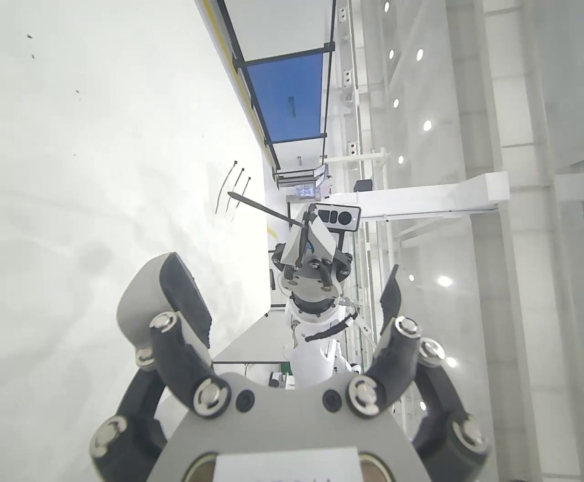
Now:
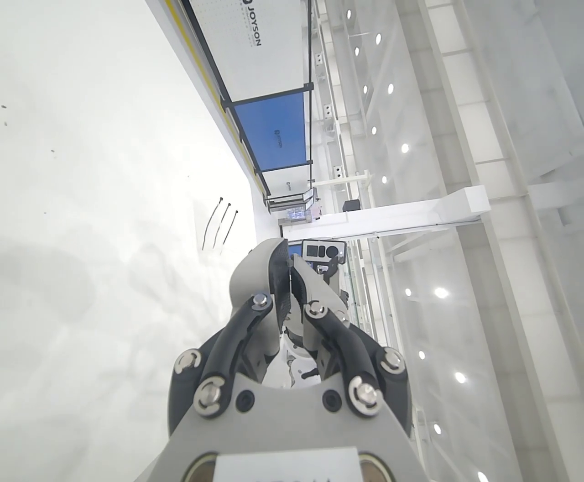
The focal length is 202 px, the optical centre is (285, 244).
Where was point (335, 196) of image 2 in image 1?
[347, 175]
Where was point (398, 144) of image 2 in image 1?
[420, 121]
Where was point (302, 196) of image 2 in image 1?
[312, 172]
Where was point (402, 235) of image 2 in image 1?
[412, 220]
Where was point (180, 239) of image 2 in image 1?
[194, 200]
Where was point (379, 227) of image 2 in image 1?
[389, 211]
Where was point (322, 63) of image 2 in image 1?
[346, 20]
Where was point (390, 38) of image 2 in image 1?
out of view
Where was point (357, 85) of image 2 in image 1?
[383, 49]
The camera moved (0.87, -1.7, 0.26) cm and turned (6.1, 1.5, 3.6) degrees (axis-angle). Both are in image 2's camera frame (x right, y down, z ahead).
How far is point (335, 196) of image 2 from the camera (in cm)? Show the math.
In image 1: (347, 175)
Lens distortion: small
With the camera's turn undone = (347, 175) rotated by (-6.1, -1.5, -3.6) degrees = (336, 195)
Shift in x = 336 - 335 = 1 px, too small to triangulate
Depth by eye ≈ 447.8 cm
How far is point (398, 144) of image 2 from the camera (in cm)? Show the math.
In image 1: (420, 121)
Lens distortion: small
With the camera's turn undone = (420, 121) rotated by (-6.1, -1.5, -3.6) degrees = (398, 143)
Shift in y = 143 - 144 = -1 px, too small to triangulate
Depth by eye ≈ 387.6 cm
